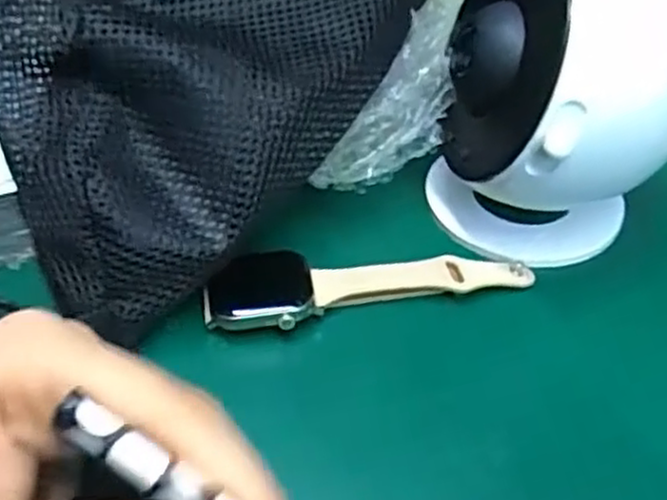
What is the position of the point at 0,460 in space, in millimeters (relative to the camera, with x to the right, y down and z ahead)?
(-64, 40, 143)

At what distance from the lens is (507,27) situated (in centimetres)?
27.9

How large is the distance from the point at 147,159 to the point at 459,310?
13.5 cm

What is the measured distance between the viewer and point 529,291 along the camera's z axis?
311 mm

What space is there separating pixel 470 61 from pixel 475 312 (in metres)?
0.10

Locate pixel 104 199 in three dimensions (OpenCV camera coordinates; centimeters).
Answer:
(-8.0, -1.8, 25.5)

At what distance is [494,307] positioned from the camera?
30.5 cm

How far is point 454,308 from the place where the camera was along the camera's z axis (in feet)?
1.00

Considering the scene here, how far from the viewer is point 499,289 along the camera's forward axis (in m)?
0.31

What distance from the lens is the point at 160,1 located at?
29.0cm

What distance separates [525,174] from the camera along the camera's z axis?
0.901ft

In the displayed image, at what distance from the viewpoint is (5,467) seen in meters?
0.14

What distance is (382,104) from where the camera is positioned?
33.5 centimetres

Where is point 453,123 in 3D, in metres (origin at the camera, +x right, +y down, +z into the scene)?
(0.049, -0.054, 0.313)

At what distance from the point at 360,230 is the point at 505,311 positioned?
77 mm

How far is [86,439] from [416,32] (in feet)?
0.85

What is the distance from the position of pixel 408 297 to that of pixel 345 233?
5.4 centimetres

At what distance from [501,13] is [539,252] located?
101 mm
